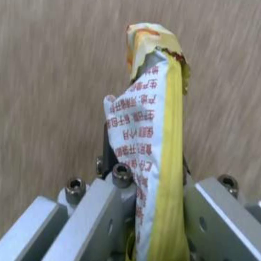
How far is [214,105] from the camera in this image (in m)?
0.148

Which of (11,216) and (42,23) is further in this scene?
(42,23)

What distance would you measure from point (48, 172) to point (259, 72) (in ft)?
0.460

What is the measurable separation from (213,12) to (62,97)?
0.114 meters

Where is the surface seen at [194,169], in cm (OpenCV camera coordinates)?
(3.7, 1.7, 13.8)

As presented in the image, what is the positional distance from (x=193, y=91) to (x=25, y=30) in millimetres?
124

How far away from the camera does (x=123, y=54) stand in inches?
6.19

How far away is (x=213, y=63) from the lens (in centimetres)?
15.5

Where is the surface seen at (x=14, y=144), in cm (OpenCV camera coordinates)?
(-7.2, 0.6, 13.9)

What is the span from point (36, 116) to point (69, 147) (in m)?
0.027

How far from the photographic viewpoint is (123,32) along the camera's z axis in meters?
0.162

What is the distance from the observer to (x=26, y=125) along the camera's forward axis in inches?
5.64

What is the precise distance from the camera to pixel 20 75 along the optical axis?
153 millimetres

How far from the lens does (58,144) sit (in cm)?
14.1

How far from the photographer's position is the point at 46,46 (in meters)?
0.159

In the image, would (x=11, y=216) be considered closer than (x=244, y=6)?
Yes
